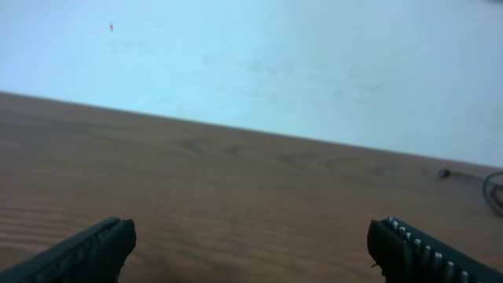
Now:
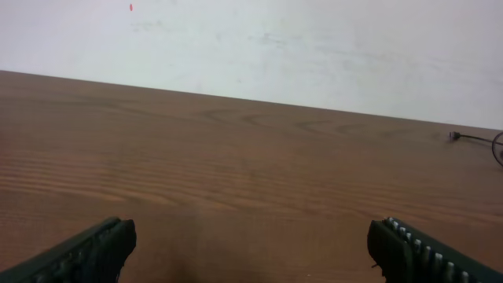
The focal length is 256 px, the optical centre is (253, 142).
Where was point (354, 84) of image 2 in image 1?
[345, 115]
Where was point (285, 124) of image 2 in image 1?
[272, 157]
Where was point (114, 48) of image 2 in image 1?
[89, 66]
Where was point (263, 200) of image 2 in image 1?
[243, 256]
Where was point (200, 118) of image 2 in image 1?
[179, 148]
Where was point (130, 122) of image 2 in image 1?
[98, 151]
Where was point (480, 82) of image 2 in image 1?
[469, 119]
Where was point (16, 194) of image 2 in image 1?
out of view
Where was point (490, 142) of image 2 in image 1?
[482, 181]
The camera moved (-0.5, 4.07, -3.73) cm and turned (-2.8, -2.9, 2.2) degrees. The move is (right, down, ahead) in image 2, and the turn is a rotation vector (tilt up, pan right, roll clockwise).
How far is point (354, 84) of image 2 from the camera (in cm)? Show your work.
Match in image 1: (345, 115)
Lens distortion: small
Without the rotation = (345, 115) rotated by (2.8, 2.9, -2.2) degrees = (359, 98)
Parallax in y = 98 - 84 = 14 px
Pixels from centre = 98 - 142 = -44 px
Depth = (focal length × move down - pixels from centre × move ahead) / parallax = (256 × 4.07 - (-44) × (-3.73)) / 14 = (1041.92 - 164.12) / 14 = 877.8 / 14 = 62.7 cm
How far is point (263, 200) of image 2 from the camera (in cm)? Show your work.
Match in image 1: (243, 256)
Lens distortion: small
Without the rotation = (243, 256) rotated by (2.8, 2.9, -2.2) degrees = (260, 241)
Parallax in y = 241 - 200 = 41 px
Pixels from centre = 241 - 142 = 99 px
Depth = (focal length × move down - pixels from centre × move ahead) / parallax = (256 × 4.07 - 99 × (-3.73)) / 41 = (1041.92 - (-369.27)) / 41 = 1411.19 / 41 = 34.4 cm
